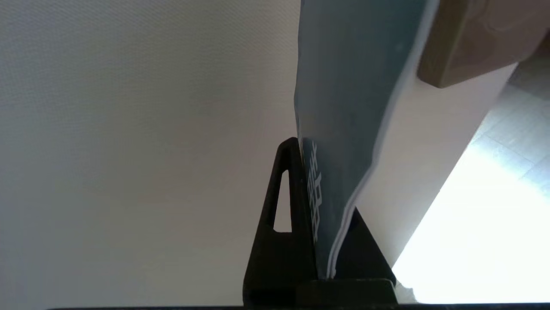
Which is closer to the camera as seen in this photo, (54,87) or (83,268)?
(54,87)

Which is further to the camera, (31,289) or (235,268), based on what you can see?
(235,268)

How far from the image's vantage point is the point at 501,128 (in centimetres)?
110.7

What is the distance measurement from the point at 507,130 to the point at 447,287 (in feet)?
2.249

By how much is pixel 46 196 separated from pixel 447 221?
110.9 centimetres

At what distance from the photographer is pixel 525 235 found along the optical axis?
899mm

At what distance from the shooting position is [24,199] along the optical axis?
0.156 meters

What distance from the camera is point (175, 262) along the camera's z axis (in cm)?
28.0

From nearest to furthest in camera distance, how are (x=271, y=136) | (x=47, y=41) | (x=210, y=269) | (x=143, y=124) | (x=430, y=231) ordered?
(x=47, y=41), (x=143, y=124), (x=271, y=136), (x=210, y=269), (x=430, y=231)

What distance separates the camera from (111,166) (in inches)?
6.32

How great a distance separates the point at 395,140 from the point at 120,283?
0.299 meters

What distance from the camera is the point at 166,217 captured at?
0.218 metres

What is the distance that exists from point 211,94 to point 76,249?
16.5 cm

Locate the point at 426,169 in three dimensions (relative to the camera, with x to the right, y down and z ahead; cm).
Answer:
(18.0, 1.3, 33.0)

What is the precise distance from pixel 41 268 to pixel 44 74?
0.173 metres

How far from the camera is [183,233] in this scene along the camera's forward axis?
243 mm

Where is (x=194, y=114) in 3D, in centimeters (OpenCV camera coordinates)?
(-4.5, -2.5, 15.4)

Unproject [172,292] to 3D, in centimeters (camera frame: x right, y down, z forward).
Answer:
(-12.5, 16.2, 33.7)

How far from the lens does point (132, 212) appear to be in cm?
19.9

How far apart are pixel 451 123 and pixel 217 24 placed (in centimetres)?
24.2

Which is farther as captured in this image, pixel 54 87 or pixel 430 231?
pixel 430 231

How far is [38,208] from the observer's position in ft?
0.539

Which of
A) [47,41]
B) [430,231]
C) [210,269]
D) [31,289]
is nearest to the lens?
[47,41]
